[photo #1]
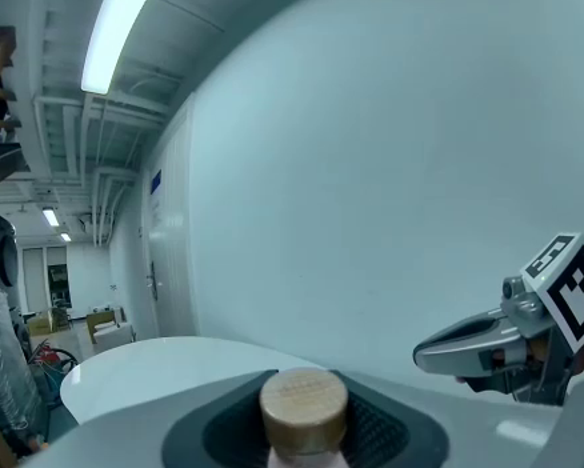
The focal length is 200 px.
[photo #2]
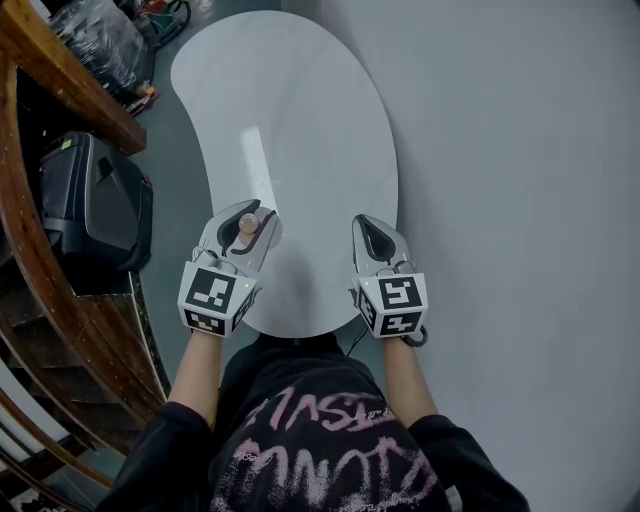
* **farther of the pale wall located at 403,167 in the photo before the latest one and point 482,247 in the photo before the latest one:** pale wall located at 403,167 in the photo before the latest one
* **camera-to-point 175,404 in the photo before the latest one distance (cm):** 31.0
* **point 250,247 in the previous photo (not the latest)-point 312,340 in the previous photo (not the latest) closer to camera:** point 312,340 in the previous photo (not the latest)
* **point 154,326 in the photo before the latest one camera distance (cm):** 151.8
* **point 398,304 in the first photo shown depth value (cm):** 37.9
